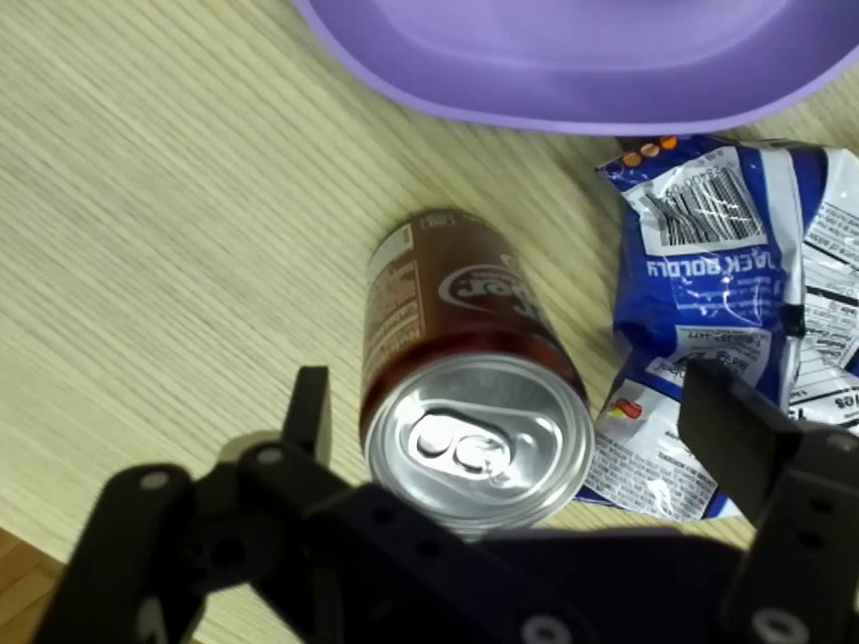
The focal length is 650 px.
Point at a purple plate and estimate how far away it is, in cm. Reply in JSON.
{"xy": [610, 68], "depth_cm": 21.2}
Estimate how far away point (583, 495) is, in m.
0.221
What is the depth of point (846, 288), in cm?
20.8
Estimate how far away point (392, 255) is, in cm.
21.1
